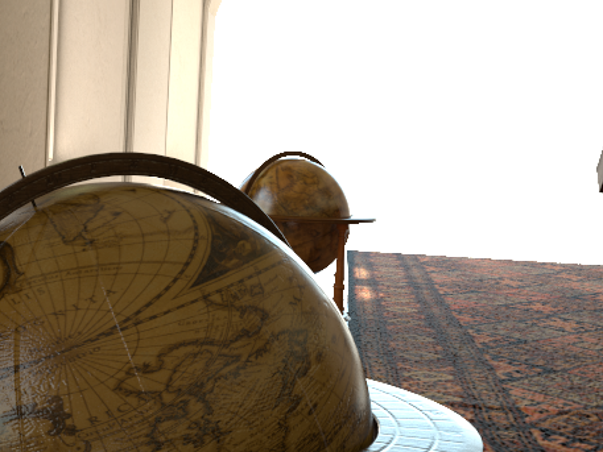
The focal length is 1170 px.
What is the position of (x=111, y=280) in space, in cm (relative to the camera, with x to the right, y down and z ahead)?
(-29, 8, 175)

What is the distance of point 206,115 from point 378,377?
17.8m

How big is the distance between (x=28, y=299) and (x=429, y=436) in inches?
29.0

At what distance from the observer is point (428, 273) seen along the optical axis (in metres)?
14.4

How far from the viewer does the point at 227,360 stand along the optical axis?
1733 mm

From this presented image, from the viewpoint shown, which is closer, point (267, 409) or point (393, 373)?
point (267, 409)

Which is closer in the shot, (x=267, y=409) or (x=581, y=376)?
(x=267, y=409)

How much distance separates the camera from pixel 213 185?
217cm

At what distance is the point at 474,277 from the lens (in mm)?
14238

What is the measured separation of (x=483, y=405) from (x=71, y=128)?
10.2 m

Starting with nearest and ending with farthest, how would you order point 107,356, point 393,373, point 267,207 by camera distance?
1. point 107,356
2. point 393,373
3. point 267,207

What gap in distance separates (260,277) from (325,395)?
8.4 inches

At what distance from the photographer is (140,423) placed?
65.2 inches

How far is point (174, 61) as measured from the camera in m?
23.6

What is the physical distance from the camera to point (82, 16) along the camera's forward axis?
51.6 ft

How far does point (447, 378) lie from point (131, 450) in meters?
6.17

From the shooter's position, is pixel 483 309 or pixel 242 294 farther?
pixel 483 309

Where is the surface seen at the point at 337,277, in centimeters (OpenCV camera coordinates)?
(25, 37, 837)

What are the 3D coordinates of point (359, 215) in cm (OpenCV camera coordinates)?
(43, -8, 883)

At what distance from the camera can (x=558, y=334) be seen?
32.8 feet

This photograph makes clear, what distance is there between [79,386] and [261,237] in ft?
1.51

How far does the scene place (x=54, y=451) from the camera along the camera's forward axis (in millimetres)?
1639

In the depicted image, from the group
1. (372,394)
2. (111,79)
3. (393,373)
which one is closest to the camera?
(372,394)
